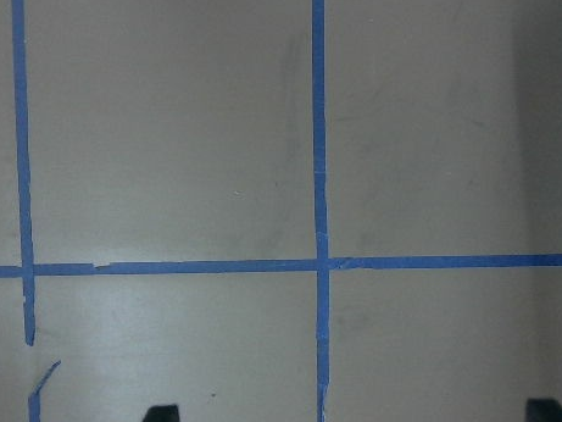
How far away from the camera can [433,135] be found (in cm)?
46.2

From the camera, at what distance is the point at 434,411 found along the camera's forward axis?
48.2 centimetres

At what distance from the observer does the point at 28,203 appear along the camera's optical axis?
481mm

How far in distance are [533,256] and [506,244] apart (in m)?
0.025

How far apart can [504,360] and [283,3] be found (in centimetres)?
35.1

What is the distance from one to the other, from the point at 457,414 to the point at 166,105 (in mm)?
358

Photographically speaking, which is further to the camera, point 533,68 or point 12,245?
point 12,245

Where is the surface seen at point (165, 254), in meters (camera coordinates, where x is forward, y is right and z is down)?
(0.480, -0.097, 0.036)

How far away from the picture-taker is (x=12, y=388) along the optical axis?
0.495 m

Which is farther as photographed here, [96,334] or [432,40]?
[96,334]

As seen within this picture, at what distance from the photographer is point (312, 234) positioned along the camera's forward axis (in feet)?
1.554

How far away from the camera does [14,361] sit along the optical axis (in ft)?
1.619

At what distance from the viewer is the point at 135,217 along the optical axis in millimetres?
479

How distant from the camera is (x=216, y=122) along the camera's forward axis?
469 mm

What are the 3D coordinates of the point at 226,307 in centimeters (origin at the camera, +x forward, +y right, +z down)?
(48.2, -4.6, 8.2)

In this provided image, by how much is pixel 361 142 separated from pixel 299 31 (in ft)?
0.338

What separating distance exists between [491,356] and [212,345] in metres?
0.238

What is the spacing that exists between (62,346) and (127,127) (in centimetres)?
19.4

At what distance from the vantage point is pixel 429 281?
1.550ft

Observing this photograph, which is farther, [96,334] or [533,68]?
[96,334]

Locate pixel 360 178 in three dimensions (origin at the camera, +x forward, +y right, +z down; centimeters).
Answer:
(46.8, 6.6, -2.7)
